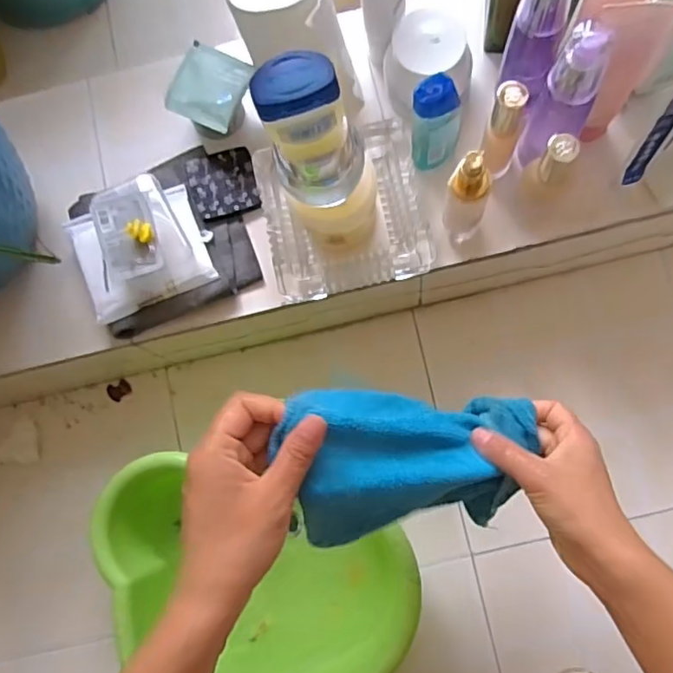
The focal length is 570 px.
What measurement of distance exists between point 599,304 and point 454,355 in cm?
17.6

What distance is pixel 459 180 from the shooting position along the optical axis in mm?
468

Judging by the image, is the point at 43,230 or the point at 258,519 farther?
the point at 43,230

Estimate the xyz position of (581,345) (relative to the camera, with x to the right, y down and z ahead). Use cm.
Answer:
(27.8, 1.2, 62.4)

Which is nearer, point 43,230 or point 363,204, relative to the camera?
point 363,204

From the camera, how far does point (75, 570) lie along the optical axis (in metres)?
0.636

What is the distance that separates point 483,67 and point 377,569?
52.6 cm

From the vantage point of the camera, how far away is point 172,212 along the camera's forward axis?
559mm

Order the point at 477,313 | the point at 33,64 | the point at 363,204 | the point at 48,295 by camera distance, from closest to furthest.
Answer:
the point at 363,204
the point at 48,295
the point at 477,313
the point at 33,64

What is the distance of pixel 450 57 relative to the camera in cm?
53.4

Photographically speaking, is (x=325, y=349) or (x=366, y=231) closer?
(x=366, y=231)

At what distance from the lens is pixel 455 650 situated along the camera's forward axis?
0.571m

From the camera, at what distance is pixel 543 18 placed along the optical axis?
18.31 inches

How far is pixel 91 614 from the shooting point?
0.626 metres

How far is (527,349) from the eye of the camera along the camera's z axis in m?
0.628

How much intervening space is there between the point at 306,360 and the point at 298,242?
0.514 ft

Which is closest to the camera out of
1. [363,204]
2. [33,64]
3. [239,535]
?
[239,535]

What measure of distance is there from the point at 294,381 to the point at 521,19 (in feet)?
1.372

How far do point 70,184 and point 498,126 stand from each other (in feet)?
1.377

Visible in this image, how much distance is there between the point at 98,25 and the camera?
2.492ft

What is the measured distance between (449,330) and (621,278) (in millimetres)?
203

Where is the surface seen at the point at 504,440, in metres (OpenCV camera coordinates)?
(0.114, 0.071, 0.372)

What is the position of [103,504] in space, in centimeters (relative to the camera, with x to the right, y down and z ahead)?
(-21.8, 16.1, 55.1)
